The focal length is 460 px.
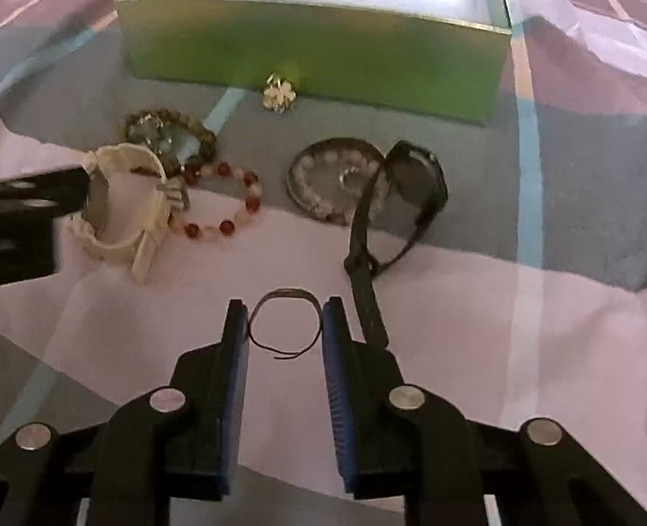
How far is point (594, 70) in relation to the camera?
30.1cm

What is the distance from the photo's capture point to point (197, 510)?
156 millimetres

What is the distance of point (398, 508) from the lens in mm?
159

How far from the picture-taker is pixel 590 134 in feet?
0.919

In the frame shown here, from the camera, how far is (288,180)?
0.253 m

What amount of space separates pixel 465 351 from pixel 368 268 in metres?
0.059

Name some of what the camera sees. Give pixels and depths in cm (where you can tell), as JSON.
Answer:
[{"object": "bed", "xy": [554, 345], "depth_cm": 19.7}, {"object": "brown bead bracelet", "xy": [170, 139]}, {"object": "small flower brooch", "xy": [281, 94], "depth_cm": 28.6}, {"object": "green box", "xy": [318, 50], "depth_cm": 26.5}, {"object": "thin dark wire ring", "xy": [285, 324]}, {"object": "red bead bracelet", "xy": [222, 201]}]

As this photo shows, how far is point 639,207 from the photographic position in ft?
0.783

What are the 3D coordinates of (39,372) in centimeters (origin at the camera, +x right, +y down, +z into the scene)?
(-13.3, 5.7, 18.3)

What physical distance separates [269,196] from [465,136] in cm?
13.4

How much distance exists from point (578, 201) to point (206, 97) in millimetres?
261

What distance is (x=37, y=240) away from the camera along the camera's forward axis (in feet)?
0.332

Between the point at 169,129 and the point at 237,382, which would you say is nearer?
the point at 237,382

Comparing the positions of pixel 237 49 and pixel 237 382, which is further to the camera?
pixel 237 49

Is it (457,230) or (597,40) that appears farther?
(597,40)

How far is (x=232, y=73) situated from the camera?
0.295 m

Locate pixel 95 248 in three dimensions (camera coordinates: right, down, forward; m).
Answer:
(-0.119, -0.005, 0.217)

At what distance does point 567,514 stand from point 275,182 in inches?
9.04
